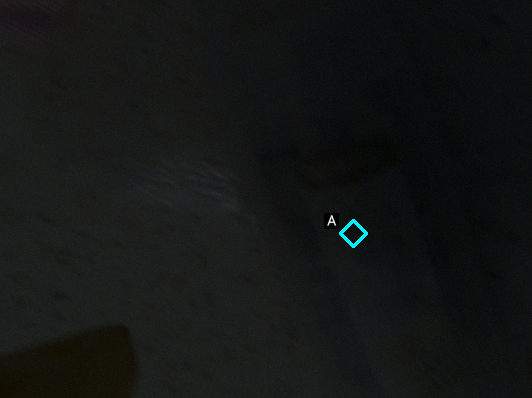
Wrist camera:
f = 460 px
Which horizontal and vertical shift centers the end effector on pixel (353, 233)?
That's 0.5 centimetres to the right and 1.8 centimetres up.
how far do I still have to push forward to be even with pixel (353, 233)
Around 1.6 centimetres forward.
